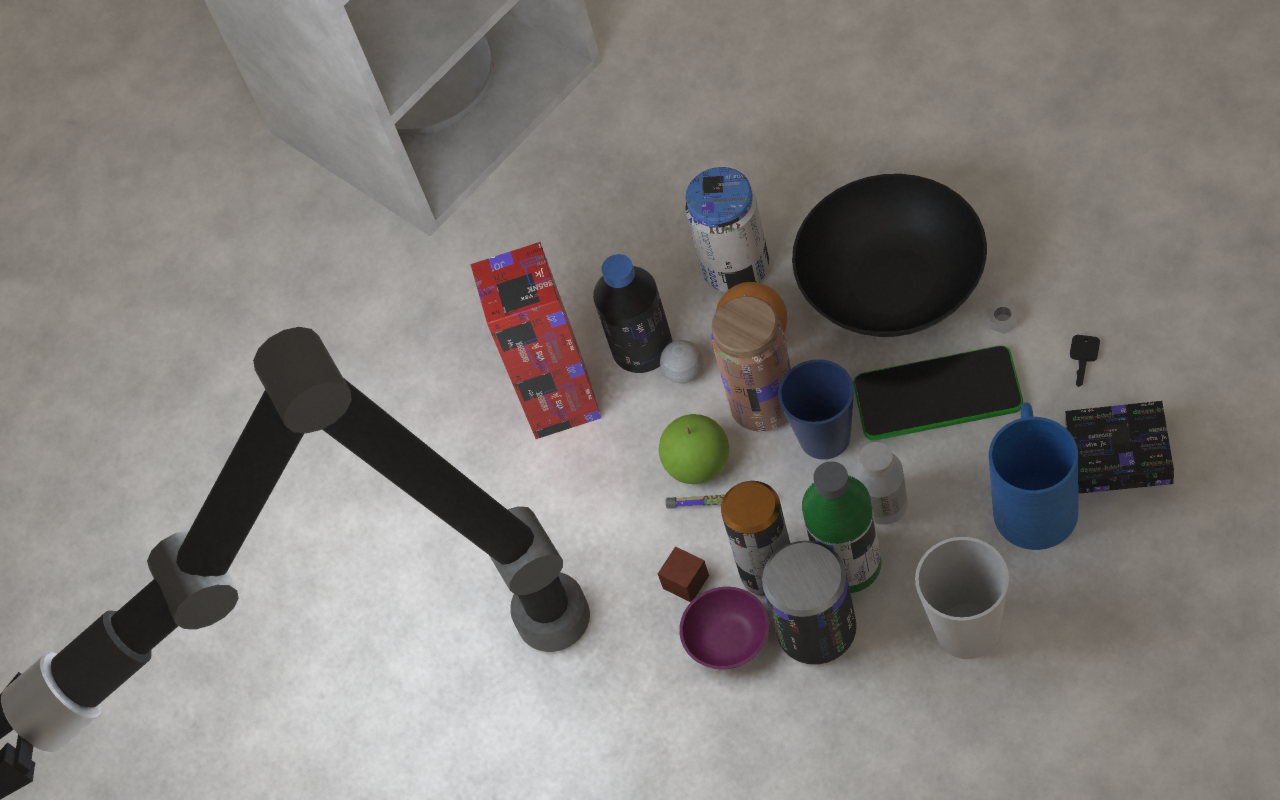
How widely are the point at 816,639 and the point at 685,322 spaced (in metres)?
0.408

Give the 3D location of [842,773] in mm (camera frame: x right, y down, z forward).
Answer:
(179, 330, 1978)

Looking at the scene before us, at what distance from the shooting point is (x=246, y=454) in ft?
5.489

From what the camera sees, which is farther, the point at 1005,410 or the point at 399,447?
the point at 1005,410

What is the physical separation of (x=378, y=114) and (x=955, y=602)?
2.389 feet

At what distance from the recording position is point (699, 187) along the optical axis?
85.54 inches

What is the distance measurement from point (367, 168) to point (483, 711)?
608 mm

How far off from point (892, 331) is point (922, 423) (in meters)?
0.102

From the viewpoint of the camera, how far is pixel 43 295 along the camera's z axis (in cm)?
240.9

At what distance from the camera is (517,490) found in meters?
2.183

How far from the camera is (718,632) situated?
6.771 ft

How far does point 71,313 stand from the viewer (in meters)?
2.390

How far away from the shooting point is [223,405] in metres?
2.295

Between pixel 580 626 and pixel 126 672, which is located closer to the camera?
pixel 126 672

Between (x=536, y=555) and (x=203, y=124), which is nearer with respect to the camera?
(x=536, y=555)

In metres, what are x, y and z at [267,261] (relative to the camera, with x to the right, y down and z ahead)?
(-0.396, -0.147, 2.381)

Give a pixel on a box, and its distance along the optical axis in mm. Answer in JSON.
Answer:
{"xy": [1121, 446], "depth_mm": 2066}

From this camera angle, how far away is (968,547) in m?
1.963

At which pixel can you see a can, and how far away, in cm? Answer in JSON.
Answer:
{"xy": [753, 529], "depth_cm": 196.7}
